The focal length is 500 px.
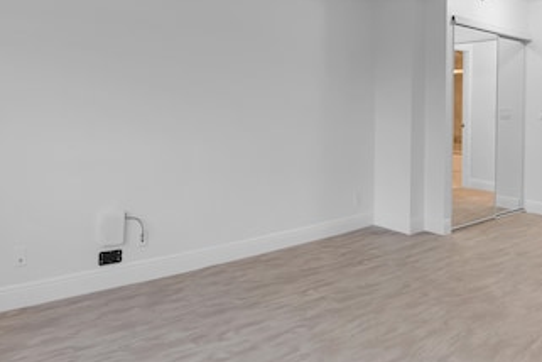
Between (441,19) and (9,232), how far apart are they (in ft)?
13.5

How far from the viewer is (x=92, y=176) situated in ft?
11.1

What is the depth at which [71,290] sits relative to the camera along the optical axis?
3.38 meters

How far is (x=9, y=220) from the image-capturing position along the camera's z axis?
121 inches

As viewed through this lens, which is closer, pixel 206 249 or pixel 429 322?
pixel 429 322

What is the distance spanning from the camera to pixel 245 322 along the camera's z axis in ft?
10.1

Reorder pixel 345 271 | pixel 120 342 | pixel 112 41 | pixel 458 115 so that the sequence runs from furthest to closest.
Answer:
pixel 458 115
pixel 345 271
pixel 112 41
pixel 120 342

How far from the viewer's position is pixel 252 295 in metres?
3.50

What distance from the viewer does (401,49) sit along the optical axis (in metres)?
4.91

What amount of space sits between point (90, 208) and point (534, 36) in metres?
5.33

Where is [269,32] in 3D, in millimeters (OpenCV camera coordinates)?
(-17, -1311, 4257)

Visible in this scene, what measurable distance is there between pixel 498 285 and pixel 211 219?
2.18 metres

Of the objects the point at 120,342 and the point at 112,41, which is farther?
the point at 112,41

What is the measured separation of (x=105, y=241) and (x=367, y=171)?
112 inches

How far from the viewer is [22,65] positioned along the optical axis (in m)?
2.97

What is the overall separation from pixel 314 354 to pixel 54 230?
1.81m

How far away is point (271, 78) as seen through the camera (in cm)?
433

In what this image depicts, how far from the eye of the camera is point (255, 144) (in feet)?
14.1

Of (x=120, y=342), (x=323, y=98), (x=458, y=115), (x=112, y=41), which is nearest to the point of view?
(x=120, y=342)

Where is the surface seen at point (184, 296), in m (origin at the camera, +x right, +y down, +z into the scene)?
(-0.58, 0.76, 3.45)

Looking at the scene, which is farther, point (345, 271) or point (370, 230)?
point (370, 230)

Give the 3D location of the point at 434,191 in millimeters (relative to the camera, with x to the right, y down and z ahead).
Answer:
(1621, 85, 5051)

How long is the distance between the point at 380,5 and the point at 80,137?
338cm
